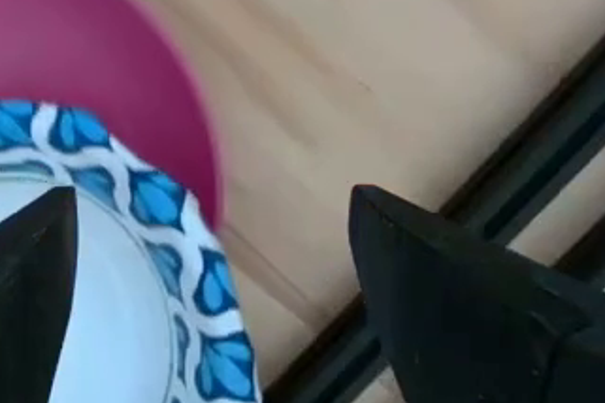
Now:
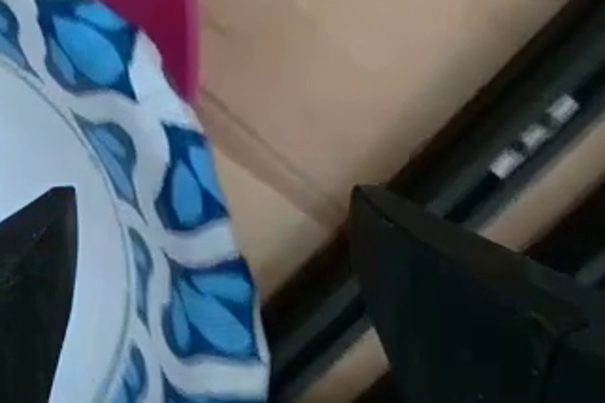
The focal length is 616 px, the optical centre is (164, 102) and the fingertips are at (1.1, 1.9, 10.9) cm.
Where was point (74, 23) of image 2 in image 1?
[150, 185]
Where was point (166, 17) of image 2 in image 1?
[204, 181]
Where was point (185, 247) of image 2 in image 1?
[211, 325]
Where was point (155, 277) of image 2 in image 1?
[191, 347]
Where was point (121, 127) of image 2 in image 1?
[174, 248]
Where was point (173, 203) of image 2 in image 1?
[204, 297]
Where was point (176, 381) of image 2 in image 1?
out of view
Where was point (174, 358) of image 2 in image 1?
[201, 400]
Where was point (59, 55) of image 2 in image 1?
[138, 203]
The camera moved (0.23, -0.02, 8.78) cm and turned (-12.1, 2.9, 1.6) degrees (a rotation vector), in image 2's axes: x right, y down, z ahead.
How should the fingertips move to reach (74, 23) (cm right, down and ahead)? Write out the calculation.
In image 1: (150, 185)
Lens distortion: small
With the camera's turn undone = (150, 185) rotated by (12.1, -2.9, -1.6) degrees = (119, 55)
Parallax in x = 119 - 74 = 45 px
Pixels from centre = 119 - 164 = -45 px
Depth = (focal length × move right - pixels from centre × move ahead) / parallax = (616 × 0.23 - (-45) × 8.78) / 45 = (141.68 - (-395.1)) / 45 = 536.78 / 45 = 11.9 cm
Right of the camera = (x - centre x) × depth / focal length = (74 - 164) × 11.9 / 616 = -1.7 cm
Down from the camera = (y - centre y) × depth / focal length = (23 - 102) × 11.9 / 616 = -1.5 cm
Offset = (right, down, depth) - fingertips = (-1.7, -1.5, 11.9) - (1.1, 1.9, 10.9) = (-2.8, -3.4, 1.0) cm
Between the fingers? no
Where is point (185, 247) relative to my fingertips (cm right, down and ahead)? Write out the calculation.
In image 1: (211, 325)
Lens distortion: small
With the camera's turn undone = (211, 325) rotated by (12.1, -2.9, -1.6) degrees = (182, 185)
Parallax in y = 185 - 247 = -62 px
Pixels from centre = 185 - 102 = 83 px
Depth = (focal length × move down - pixels from centre × move ahead) / parallax = (616 × (-0.02) - 83 × 8.78) / (-62) = (-12.32 - 728.74) / (-62) = -741.06 / (-62) = 12.0 cm
Right of the camera = (x - centre x) × depth / focal length = (185 - 164) × 12.0 / 616 = 0.4 cm
Down from the camera = (y - centre y) × depth / focal length = (247 - 102) × 12.0 / 616 = 2.8 cm
Offset = (right, down, depth) - fingertips = (0.4, 2.8, 12.0) - (1.1, 1.9, 10.9) = (-0.7, 0.9, 1.1) cm
Between the fingers? maybe
